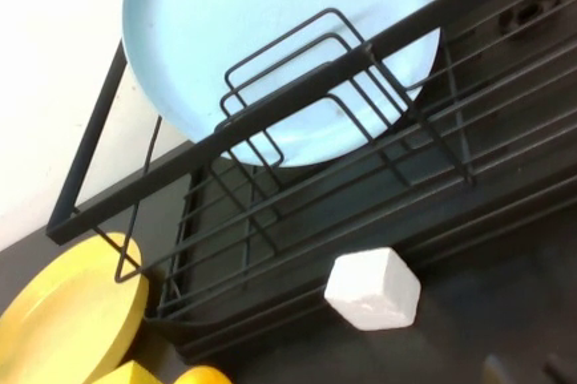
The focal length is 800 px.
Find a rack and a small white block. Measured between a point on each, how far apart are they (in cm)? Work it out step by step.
Rack: pixel (520, 126), depth ≈ 42.7 cm
Small white block: pixel (372, 287), depth ≈ 39.7 cm
Offset across the image ≈ 11.6 cm
Depth offset = 42.7 - 39.7 = 3.0 cm
Distance = sqrt(offset across the image^2 + depth offset^2) = sqrt(11.6^2 + 3.0^2) = 12.0 cm
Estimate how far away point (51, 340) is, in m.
0.62
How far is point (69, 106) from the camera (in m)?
0.76
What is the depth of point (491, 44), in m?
0.48
